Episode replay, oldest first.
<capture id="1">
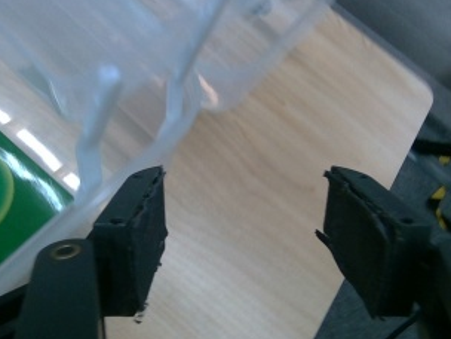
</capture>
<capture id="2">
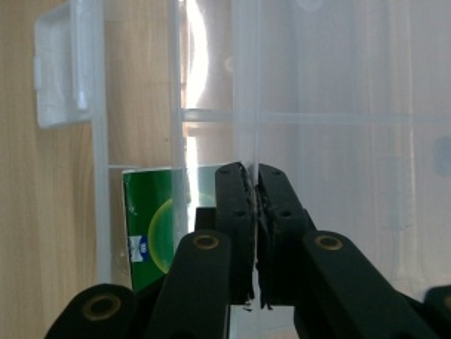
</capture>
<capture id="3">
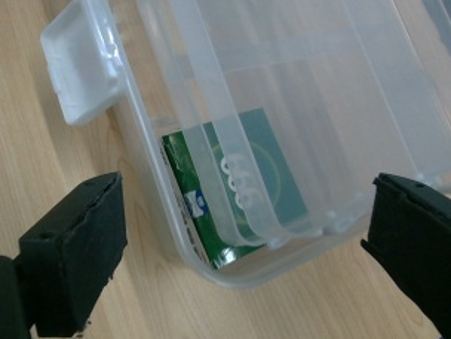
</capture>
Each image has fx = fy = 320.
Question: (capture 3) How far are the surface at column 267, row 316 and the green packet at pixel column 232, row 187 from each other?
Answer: Approximately 138mm.

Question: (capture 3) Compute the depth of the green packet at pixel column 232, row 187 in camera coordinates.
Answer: Approximately 197mm.

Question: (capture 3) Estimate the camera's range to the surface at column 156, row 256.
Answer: Approximately 252mm.

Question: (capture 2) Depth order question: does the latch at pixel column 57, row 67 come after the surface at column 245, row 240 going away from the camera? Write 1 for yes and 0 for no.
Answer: 1

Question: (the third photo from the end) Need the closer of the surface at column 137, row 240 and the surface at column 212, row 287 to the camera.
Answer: The surface at column 137, row 240.

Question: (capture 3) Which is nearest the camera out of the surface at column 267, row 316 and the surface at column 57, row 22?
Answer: The surface at column 57, row 22.

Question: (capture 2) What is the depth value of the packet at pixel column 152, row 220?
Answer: Approximately 187mm.

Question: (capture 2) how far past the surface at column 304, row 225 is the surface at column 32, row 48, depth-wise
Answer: Approximately 159mm.

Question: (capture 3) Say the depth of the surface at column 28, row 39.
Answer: Approximately 258mm.

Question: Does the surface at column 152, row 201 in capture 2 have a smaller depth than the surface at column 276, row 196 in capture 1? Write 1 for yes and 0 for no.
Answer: 1

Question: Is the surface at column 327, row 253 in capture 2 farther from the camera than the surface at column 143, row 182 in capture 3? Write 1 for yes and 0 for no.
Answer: 0

